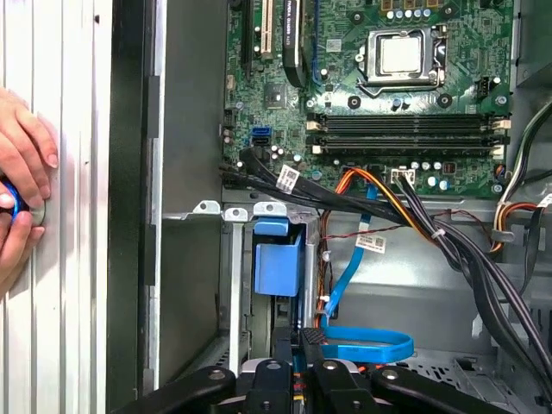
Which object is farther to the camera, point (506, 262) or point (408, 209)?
point (506, 262)

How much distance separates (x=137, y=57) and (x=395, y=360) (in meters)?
0.200

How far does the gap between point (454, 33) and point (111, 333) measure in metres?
0.340

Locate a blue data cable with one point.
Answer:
(362, 348)

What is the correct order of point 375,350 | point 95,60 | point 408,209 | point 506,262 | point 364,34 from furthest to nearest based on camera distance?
point 95,60 → point 364,34 → point 506,262 → point 408,209 → point 375,350

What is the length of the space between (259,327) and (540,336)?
0.159 meters

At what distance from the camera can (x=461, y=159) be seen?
28.7 cm

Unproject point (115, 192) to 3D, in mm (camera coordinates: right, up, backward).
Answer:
(-82, 10, -174)

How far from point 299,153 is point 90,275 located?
27.0 cm

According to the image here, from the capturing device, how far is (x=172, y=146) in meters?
0.220

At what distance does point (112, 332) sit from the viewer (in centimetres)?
17.6

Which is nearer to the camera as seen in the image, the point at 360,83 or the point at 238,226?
the point at 238,226

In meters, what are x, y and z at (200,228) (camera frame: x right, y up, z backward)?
(-0.061, -0.014, -0.284)

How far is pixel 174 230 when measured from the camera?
0.235 meters

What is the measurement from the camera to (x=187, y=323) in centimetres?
25.6

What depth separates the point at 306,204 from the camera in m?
0.254

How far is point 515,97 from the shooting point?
28.8cm

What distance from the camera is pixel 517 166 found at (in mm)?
274
